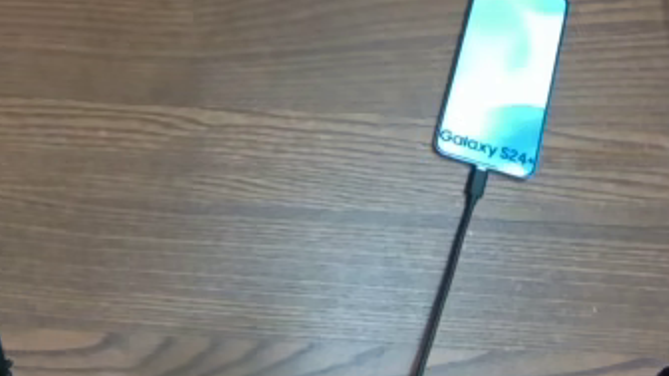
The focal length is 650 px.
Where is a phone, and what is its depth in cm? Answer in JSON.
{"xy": [490, 128], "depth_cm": 47.6}
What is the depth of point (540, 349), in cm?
43.7
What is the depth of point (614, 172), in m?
0.48
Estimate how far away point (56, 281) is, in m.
0.43
